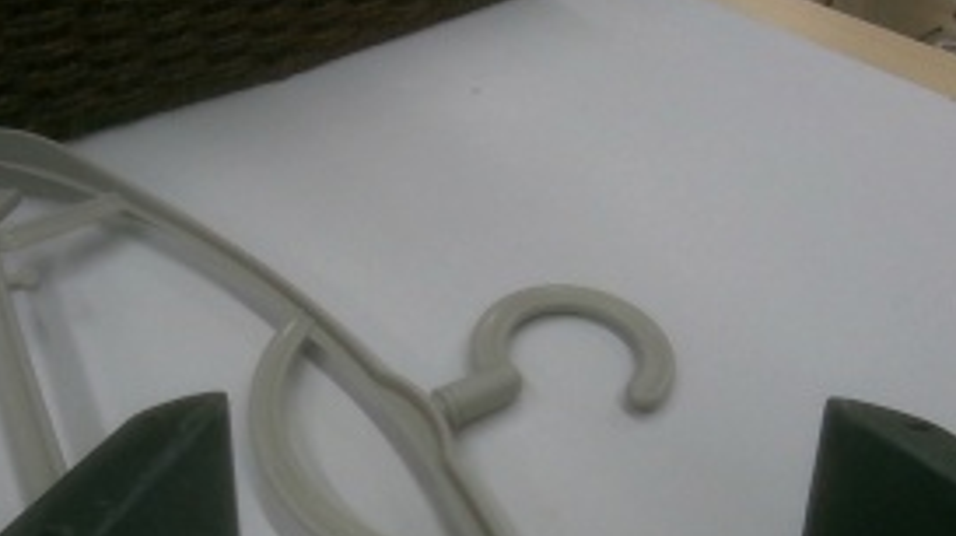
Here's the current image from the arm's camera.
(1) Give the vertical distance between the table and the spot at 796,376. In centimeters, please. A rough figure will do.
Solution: 0
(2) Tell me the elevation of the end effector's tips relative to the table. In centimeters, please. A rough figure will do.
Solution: 9
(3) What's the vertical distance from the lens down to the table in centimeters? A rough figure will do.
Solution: 18
